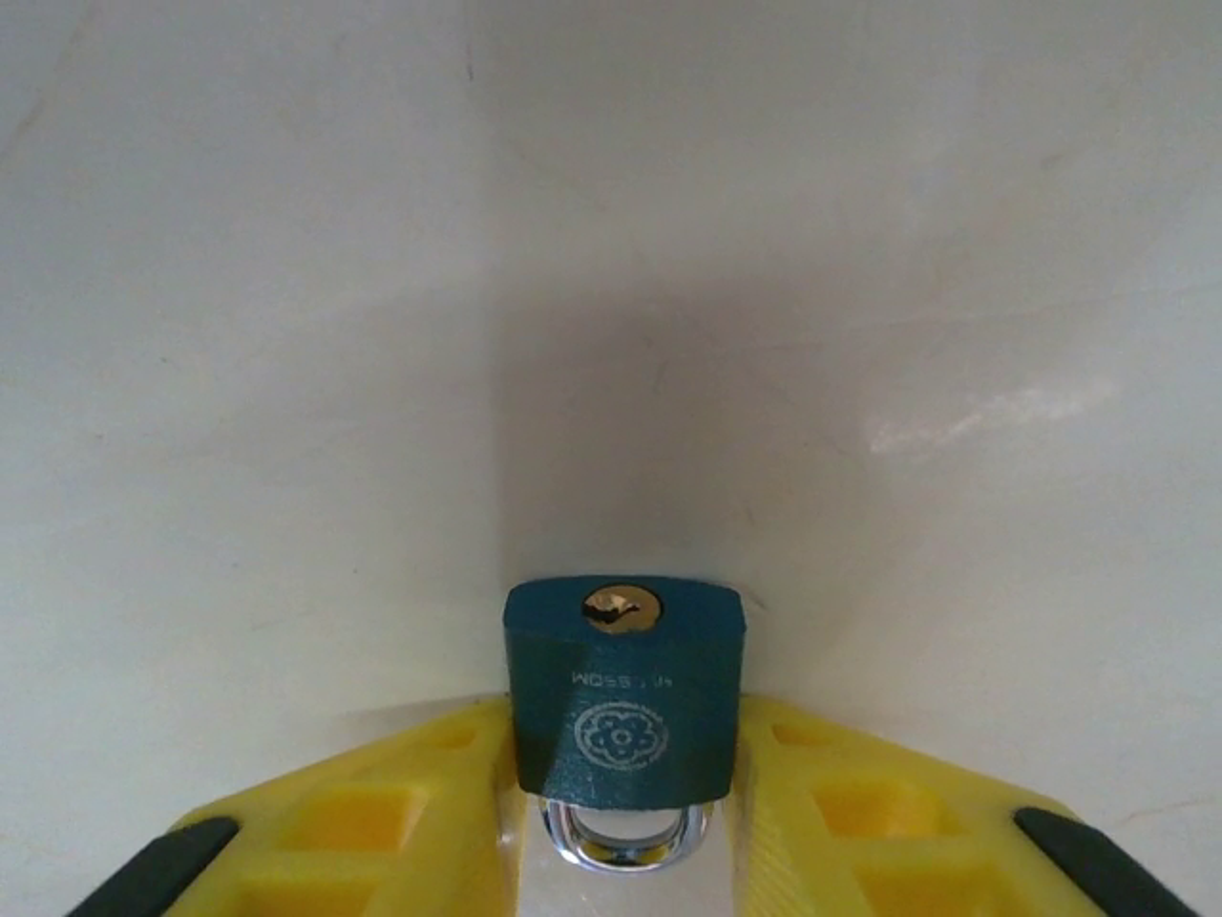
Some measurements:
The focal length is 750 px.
Depth reading at the dark blue-green padlock?
1: 22cm 2: 4cm 3: 13cm 4: 7cm
4
How wide is the dark blue-green padlock, for grasping purposes? Answer in cm.
2cm
